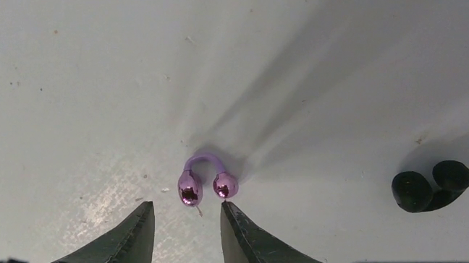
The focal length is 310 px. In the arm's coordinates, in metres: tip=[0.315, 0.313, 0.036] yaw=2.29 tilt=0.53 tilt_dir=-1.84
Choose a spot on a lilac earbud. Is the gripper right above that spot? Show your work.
Lilac earbud: pixel (225, 181)
Spot straight below the gripper: (193, 198)
Error right in the picture ≈ 0.015 m
Error up in the picture ≈ 0.009 m
Picture right, in the arm's axes = (cos(yaw), sin(yaw)) = (cos(2.29), sin(2.29)) = (-0.659, 0.752)
Picture up, in the arm's axes = (-sin(yaw), cos(yaw)) = (-0.752, -0.659)
Move = error right · picture right + error up · picture up = 0.015 · (-0.659, 0.752) + 0.009 · (-0.752, -0.659) = (-0.017, 0.005) m
Goal = tip + move = (0.315, 0.313) + (-0.017, 0.005) = (0.298, 0.318) m
Distance to move = √((-0.017)² + 0.005²) = 0.018 m
Lined up (within 0.02 m)? 0.018 < 0.02, so yes
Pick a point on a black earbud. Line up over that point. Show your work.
Black earbud: pixel (417, 198)
Spot straight below the gripper: (193, 198)
Error right in the picture ≈ 0.095 m
Error up in the picture ≈ 0.016 m
Picture right, in the arm's axes = (cos(yaw), sin(yaw)) = (cos(2.29), sin(2.29)) = (-0.659, 0.752)
Picture up, in the arm's axes = (-sin(yaw), cos(yaw)) = (-0.752, -0.659)
Move = error right · picture right + error up · picture up = 0.095 · (-0.659, 0.752) + 0.016 · (-0.752, -0.659) = (-0.075, 0.061) m
Goal = tip + move = (0.315, 0.313) + (-0.075, 0.061) = (0.240, 0.374) m
Distance to move = √((-0.075)² + 0.061²) = 0.097 m
Lined up before the move (within 0.02 m)? 0.097 ≥ 0.02, so no
